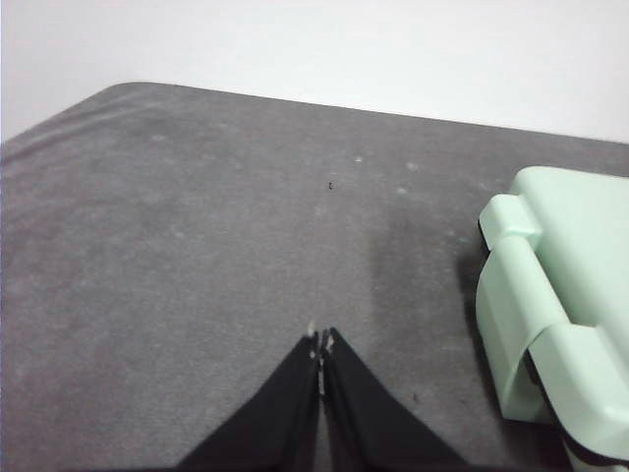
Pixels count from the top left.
**Question:** Say how far the point at (60, 283) is from the point at (579, 413). (Unit: inches)
**Answer:** Just about 12.1 in.

**Question:** Give an estimate of the distance between the point at (185, 120) and the point at (550, 256). (Unit: inches)
**Answer:** roughly 18.8 in

**Question:** If you measured from the camera, how much farther would the point at (185, 120) be than the point at (307, 387)? (Unit: inches)
**Answer:** About 19.3 in further away.

**Question:** How far away does the point at (60, 283) sit from the point where this was shot? (Unit: inches)
**Answer:** Maybe 12.0 in.

**Question:** Which is farther from the spot the photo was taken from, the point at (550, 256) or the point at (306, 369)?
**Answer:** That's the point at (550, 256).

**Question:** The point at (182, 289) — depth? (Unit: inches)
**Answer:** Somewhere near 12.2 in.

